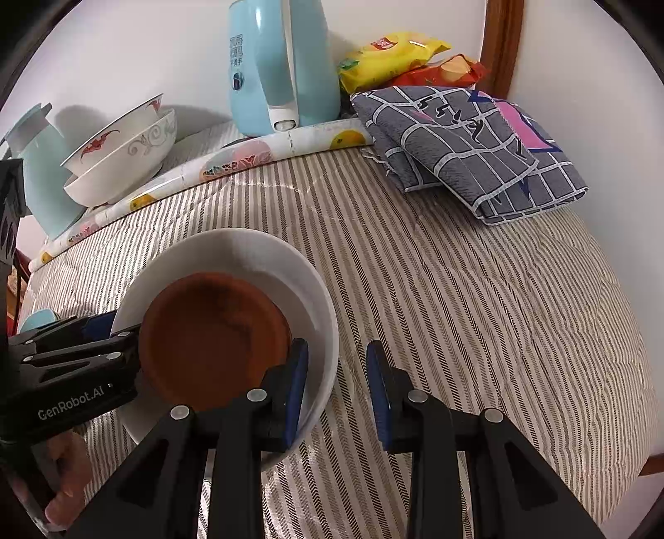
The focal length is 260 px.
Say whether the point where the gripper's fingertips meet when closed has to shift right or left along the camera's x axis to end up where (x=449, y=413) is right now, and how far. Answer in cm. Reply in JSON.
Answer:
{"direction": "right", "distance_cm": 3.4}

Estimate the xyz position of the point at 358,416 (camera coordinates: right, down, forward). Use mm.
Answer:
(12, 77, 131)

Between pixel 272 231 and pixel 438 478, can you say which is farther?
pixel 272 231

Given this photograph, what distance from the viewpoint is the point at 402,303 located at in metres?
0.166

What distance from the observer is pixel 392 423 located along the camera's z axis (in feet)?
0.220

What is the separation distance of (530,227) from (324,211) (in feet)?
0.683

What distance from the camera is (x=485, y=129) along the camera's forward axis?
21.7cm

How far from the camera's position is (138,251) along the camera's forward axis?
0.656ft

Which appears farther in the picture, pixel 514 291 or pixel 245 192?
pixel 245 192

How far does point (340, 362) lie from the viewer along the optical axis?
0.148 meters

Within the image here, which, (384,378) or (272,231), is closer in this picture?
(384,378)

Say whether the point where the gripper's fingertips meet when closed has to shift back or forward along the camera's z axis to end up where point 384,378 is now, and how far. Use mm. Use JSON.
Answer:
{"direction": "back", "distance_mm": 43}

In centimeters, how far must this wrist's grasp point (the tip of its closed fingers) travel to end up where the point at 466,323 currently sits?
9.2

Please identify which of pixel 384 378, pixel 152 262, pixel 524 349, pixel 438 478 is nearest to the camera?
pixel 438 478

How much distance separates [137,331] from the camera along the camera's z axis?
10.2 centimetres

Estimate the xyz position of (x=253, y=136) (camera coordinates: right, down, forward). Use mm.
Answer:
(-105, -184, 272)

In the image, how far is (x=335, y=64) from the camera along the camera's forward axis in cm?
23.6

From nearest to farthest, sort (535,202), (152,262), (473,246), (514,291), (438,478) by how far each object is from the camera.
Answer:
(438,478) → (152,262) → (514,291) → (473,246) → (535,202)

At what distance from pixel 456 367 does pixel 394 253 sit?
0.094 metres

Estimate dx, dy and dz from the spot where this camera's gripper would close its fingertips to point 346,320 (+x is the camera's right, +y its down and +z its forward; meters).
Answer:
(0.005, -0.012, 0.032)

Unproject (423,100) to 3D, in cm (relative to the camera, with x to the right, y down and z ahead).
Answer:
(9.2, -19.5, 21.0)

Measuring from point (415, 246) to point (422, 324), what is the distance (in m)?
0.064

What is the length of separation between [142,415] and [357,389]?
0.394 ft

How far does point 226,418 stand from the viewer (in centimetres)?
6.4

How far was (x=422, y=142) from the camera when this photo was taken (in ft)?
0.582

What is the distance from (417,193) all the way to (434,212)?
0.026m

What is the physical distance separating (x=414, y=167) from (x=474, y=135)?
9.6 centimetres
